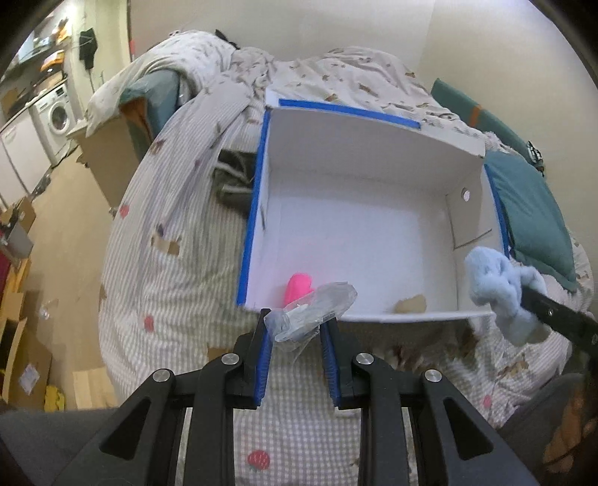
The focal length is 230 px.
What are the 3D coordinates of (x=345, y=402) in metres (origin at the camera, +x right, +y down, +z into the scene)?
(0.016, 0.049, 0.063)

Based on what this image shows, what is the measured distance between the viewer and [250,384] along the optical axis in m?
0.07

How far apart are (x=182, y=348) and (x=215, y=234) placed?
175 mm

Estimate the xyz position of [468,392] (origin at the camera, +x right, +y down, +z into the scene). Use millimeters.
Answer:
(232, 186, 202)

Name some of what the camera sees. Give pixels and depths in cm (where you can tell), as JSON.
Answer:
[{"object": "white box", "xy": [358, 232], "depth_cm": 32.7}, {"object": "bed", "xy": [179, 261], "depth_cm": 30.3}, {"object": "clear plastic packet", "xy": [310, 314]}]

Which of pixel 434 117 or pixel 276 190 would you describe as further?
pixel 434 117

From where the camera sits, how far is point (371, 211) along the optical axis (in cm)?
33.8

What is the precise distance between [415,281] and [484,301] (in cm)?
18.8

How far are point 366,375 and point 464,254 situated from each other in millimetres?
350

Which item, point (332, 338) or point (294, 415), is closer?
point (332, 338)

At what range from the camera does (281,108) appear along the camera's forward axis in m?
0.23

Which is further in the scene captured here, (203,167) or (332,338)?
(203,167)

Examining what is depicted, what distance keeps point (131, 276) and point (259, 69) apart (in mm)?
1067

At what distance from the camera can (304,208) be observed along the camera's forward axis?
1.088ft

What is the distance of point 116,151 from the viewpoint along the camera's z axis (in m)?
0.51

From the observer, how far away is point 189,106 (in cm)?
42.9

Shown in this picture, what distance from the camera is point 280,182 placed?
0.34 meters

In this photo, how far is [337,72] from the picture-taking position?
33.11 inches
